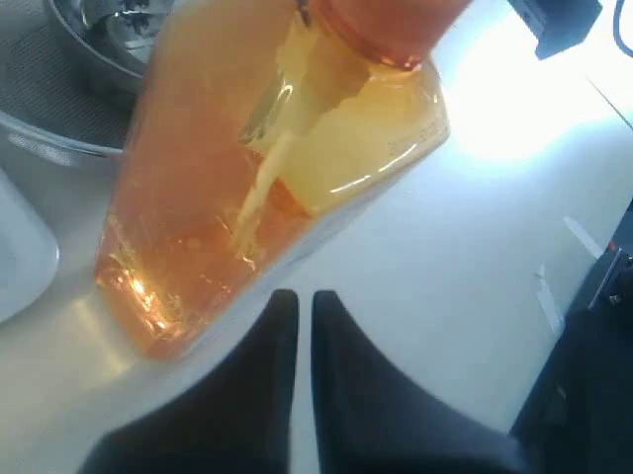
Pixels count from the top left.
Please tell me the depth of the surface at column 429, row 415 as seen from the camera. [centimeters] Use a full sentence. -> The camera is separated from the surface at column 429, row 415 by 6.1 centimeters.
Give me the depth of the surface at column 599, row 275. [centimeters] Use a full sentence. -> The surface at column 599, row 275 sits 47.7 centimeters from the camera.
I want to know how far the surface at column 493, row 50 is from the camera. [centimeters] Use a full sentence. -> The surface at column 493, row 50 appears at a camera distance of 62.5 centimeters.
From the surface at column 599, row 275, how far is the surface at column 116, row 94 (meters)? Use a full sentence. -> Measured point to point, the surface at column 599, row 275 and the surface at column 116, row 94 are 0.455 meters apart.
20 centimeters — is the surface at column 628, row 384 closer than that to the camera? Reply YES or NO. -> NO
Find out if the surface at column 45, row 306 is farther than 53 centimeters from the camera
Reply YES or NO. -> NO
